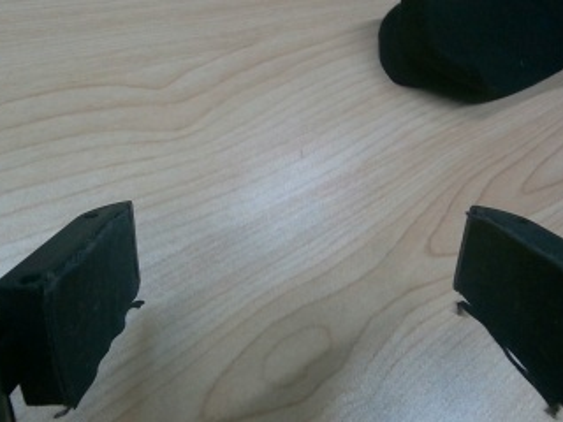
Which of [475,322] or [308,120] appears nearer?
[475,322]

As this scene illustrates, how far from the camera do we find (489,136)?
19.5 cm

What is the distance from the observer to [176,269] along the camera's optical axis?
117 mm

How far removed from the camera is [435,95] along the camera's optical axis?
20.4cm

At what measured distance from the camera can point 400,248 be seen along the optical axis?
0.468 ft

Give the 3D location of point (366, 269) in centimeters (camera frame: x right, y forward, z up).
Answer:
(2.9, 13.4, -2.0)

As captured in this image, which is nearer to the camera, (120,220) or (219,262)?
(120,220)

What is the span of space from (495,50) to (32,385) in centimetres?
24.4

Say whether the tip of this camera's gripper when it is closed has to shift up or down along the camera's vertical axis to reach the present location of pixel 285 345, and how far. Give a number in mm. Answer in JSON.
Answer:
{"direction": "down", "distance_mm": 33}

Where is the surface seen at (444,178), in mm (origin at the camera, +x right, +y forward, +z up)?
(71, 170, 14)

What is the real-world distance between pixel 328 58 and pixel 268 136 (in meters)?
0.070

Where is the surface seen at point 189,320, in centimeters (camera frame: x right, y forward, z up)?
(-2.7, 10.9, -3.2)

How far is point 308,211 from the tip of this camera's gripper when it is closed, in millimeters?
30

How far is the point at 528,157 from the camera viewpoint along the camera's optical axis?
0.633ft

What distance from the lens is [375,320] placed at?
124 millimetres

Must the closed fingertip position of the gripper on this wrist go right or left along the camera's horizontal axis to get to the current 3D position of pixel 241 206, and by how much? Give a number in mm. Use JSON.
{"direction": "left", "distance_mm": 19}

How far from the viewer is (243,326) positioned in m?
0.112

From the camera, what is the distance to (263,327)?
114mm

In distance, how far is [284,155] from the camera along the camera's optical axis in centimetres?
15.4

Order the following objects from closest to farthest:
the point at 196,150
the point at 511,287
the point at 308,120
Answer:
the point at 511,287, the point at 196,150, the point at 308,120

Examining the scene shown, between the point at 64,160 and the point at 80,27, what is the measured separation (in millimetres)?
79

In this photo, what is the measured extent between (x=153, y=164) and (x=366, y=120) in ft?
0.326

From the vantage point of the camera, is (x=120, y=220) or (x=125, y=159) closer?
(x=120, y=220)

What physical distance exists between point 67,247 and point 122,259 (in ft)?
0.052

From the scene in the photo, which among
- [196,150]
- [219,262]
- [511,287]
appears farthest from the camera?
[196,150]

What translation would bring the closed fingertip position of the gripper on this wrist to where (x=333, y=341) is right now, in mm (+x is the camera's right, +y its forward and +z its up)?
(11, 4, -33)
